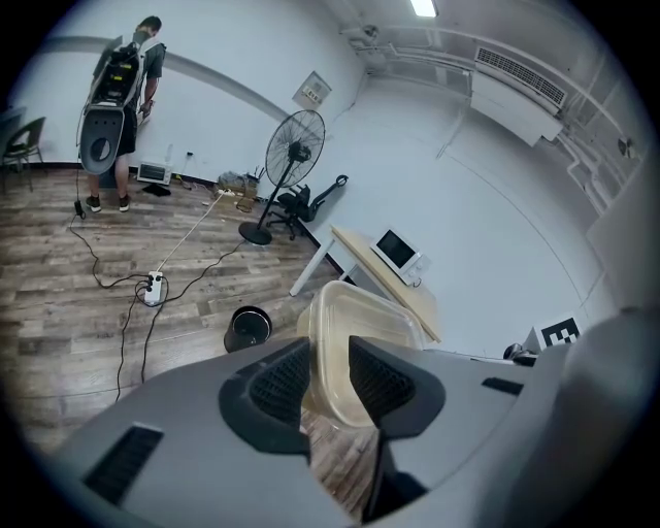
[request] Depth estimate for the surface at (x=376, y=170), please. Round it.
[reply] About 2.0 m from the camera.
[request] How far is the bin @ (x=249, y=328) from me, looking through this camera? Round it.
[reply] Close to 0.9 m.
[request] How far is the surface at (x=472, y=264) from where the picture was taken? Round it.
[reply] Looks like 1.4 m.
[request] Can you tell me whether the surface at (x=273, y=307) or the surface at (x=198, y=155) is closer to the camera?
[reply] I'd say the surface at (x=273, y=307).
